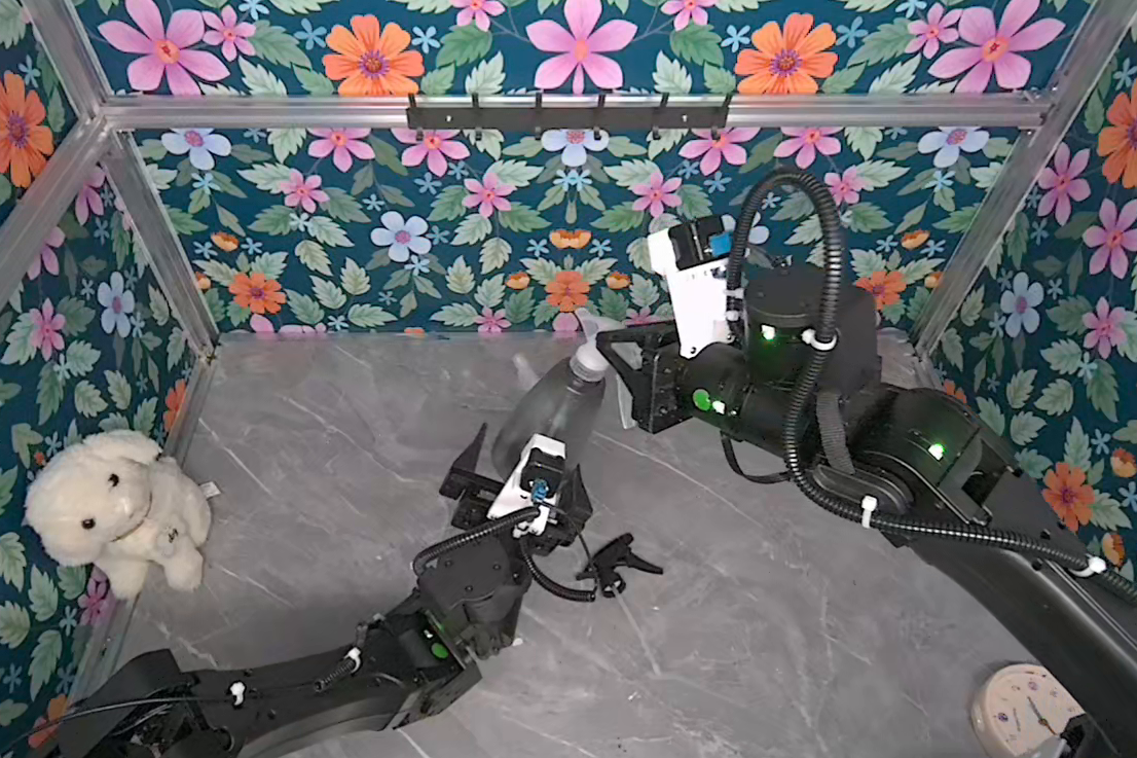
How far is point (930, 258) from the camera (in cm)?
114.9
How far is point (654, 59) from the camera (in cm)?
91.9
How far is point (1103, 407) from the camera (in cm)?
90.4
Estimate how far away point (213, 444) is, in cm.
110.6
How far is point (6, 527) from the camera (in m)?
0.834
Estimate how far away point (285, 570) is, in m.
0.965
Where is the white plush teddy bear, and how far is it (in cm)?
(112, 501), 83.5 cm
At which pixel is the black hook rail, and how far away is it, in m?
(665, 117), 0.936 m
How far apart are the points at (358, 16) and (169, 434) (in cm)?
67.7
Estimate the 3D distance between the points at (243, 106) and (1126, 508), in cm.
116.9
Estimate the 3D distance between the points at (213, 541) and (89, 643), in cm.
19.1
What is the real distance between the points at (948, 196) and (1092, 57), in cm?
22.7
